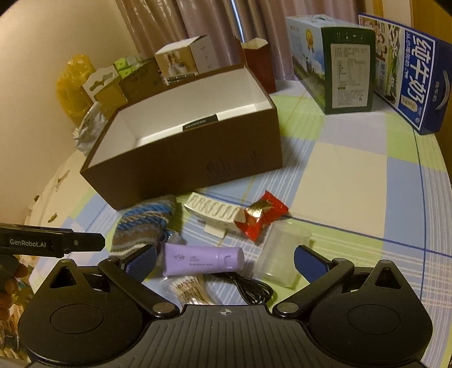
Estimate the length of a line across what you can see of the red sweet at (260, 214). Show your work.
Real size ≈ 6.8 cm
Opposite edges: (243, 231), (278, 199)
Size in pixels = sqrt((278 - 243)^2 + (231 - 199)^2) = 47 px
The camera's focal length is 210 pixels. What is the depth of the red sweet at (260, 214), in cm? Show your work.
Distance from the camera = focal length * real size / size in pixels = 210 * 6.8 / 47 = 30.4 cm
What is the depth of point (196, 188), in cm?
37.3
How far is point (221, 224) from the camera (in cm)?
28.3
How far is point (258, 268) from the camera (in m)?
0.254
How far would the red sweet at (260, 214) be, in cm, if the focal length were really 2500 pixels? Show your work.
Distance from the camera = focal length * real size / size in pixels = 2500 * 6.8 / 47 = 361.7 cm
